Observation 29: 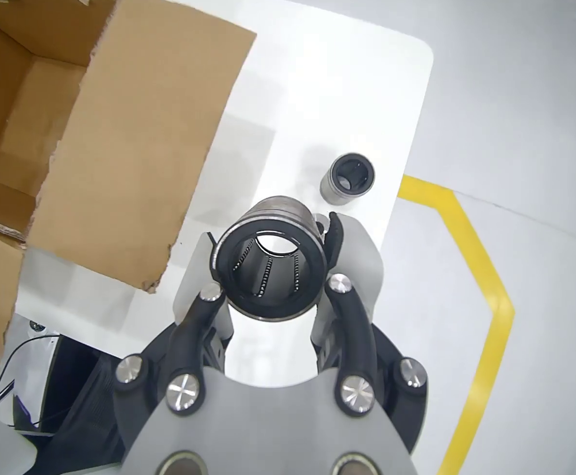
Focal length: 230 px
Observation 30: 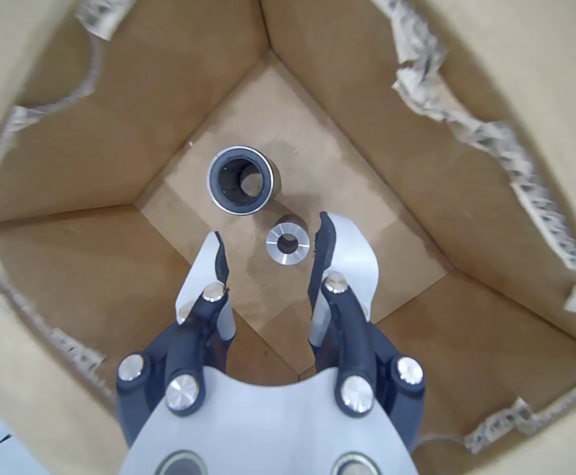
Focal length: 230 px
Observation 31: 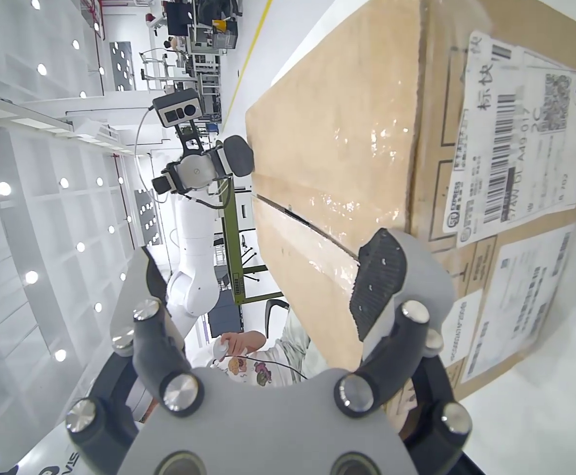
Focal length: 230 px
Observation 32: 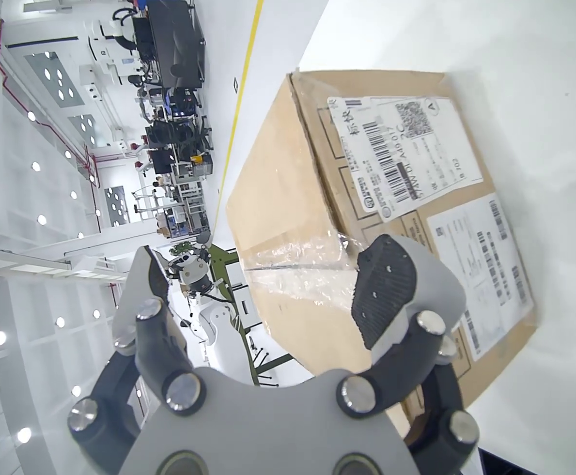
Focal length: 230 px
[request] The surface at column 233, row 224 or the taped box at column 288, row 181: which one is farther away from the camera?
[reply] surface at column 233, row 224
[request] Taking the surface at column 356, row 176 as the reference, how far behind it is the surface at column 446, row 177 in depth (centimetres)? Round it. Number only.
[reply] 3
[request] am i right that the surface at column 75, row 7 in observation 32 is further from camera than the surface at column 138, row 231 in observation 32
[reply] No.
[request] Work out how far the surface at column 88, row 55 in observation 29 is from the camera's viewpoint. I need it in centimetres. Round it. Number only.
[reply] 28
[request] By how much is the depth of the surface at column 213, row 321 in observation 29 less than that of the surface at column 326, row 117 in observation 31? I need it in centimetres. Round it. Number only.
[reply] 5
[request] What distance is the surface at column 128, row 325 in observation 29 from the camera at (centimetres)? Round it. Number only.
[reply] 33
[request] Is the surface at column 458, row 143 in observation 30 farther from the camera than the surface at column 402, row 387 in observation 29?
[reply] Yes.
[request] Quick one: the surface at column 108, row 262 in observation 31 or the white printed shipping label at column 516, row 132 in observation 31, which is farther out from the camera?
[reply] surface at column 108, row 262 in observation 31
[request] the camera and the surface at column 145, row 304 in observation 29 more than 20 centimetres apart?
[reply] Yes.
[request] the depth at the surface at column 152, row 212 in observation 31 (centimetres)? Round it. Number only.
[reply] 667
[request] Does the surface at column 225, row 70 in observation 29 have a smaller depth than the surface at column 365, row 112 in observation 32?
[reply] No.
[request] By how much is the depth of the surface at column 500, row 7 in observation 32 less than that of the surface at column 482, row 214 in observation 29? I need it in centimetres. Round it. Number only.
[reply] 80
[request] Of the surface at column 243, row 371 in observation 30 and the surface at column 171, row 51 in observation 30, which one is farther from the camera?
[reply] surface at column 243, row 371 in observation 30
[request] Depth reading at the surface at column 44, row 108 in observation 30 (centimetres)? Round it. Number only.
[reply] 10
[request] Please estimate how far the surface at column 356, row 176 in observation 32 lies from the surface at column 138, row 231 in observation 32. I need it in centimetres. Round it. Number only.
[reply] 685
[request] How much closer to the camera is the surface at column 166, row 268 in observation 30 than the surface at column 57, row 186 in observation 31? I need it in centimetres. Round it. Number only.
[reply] 443
